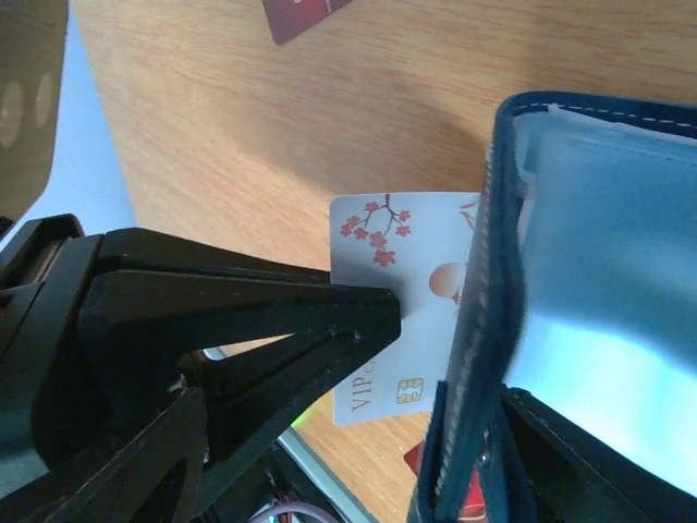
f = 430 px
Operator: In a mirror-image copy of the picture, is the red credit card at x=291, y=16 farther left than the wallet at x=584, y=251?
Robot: No.
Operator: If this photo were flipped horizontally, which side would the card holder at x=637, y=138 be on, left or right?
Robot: Left.
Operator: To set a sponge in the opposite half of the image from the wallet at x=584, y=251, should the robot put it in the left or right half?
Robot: Left.
